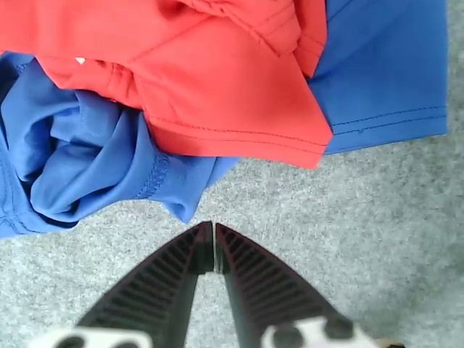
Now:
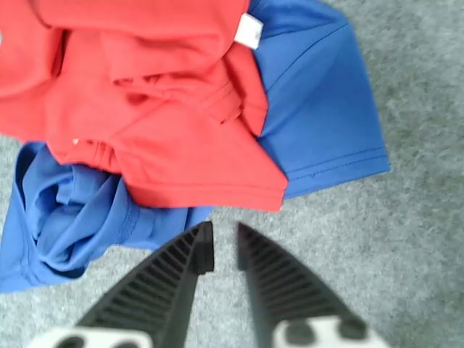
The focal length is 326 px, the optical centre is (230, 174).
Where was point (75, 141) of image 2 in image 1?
[81, 59]
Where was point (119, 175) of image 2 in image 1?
[139, 110]
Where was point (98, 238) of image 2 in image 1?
[118, 192]
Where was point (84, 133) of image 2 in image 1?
[94, 51]
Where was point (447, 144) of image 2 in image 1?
out of view
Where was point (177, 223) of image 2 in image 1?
[203, 174]
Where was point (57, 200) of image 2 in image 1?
[52, 136]
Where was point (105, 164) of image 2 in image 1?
[121, 96]
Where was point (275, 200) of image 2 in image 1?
[314, 156]
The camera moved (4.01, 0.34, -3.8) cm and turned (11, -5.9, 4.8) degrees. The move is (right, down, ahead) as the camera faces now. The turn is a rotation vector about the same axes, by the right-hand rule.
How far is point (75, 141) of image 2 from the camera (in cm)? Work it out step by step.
In image 1: (81, 59)
Lens distortion: small
Without the rotation = (81, 59) rotated by (-11, 5.9, -4.8) degrees = (119, 139)
Parallax in x = 119 - 75 = 44 px
Pixels from centre = 119 - 230 = -111 px
Depth = (focal length * move right - pixels from centre * move ahead) / parallax = (326 * 4.01 - (-111) * (-3.8)) / 44 = (1307.26 - 421.8) / 44 = 885.46 / 44 = 20.1 cm
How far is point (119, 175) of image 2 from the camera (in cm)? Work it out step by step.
In image 1: (139, 110)
Lens distortion: small
Without the rotation = (139, 110) rotated by (-11, 5.9, -4.8) degrees = (173, 180)
Parallax in x = 173 - 119 = 54 px
Pixels from centre = 173 - 230 = -57 px
Depth = (focal length * move right - pixels from centre * move ahead) / parallax = (326 * 4.01 - (-57) * (-3.8)) / 54 = (1307.26 - 216.6) / 54 = 1090.66 / 54 = 20.2 cm
